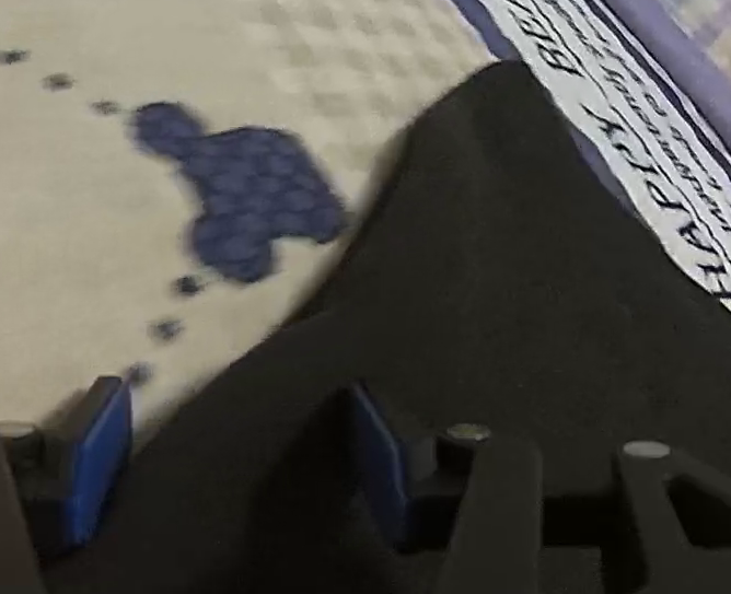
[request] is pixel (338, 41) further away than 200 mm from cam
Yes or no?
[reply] yes
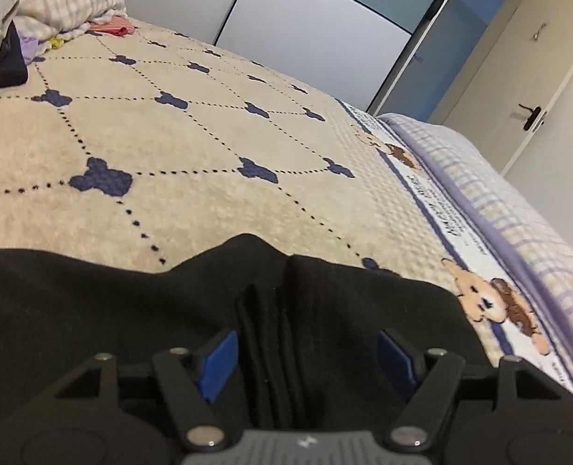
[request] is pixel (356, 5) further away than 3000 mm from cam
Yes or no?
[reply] no
